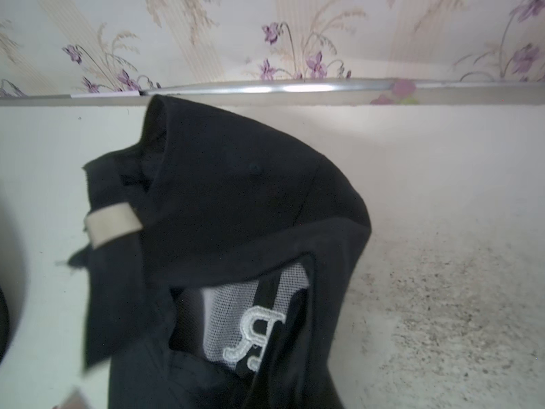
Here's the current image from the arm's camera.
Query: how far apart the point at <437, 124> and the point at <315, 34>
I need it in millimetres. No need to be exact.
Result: Best guess: 140 mm.
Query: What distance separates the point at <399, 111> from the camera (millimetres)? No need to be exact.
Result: 200 mm.
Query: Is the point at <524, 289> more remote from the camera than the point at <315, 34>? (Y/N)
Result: N
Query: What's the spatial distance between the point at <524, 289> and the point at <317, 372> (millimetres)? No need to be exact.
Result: My estimate is 165 mm.
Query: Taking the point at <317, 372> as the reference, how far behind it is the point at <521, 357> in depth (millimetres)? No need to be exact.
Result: by 58 mm
